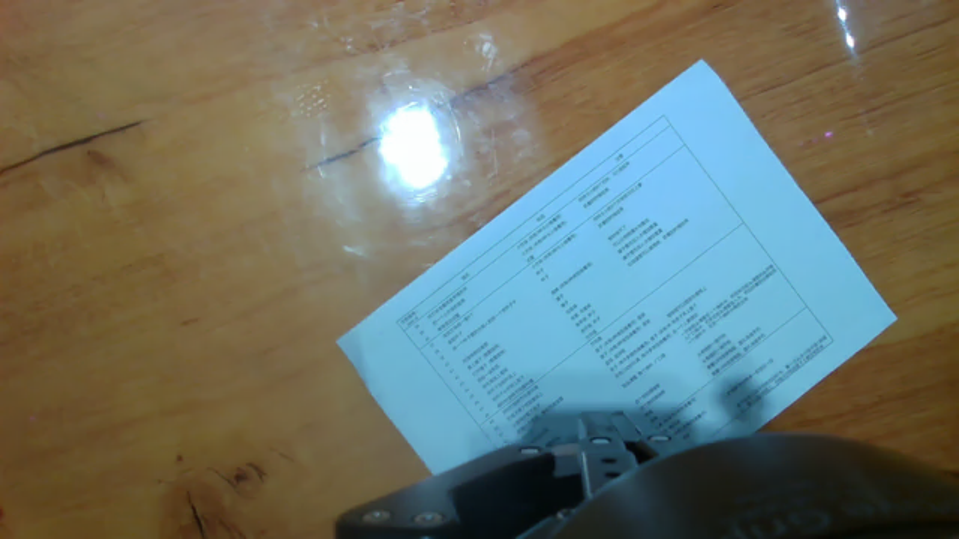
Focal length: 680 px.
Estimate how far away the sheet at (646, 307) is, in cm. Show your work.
Physical size ≈ 29.5 cm
Endpoints: (434, 471), (799, 190)
Apparent size = √((799 − 434)² + (471 − 190)²) = 461 px
Depth = focal length × physical size ÷ apparent size = 680 × 29.5 ÷ 461 = 43.5 cm
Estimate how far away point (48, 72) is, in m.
0.420
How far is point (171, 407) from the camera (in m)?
0.428
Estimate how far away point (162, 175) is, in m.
0.424
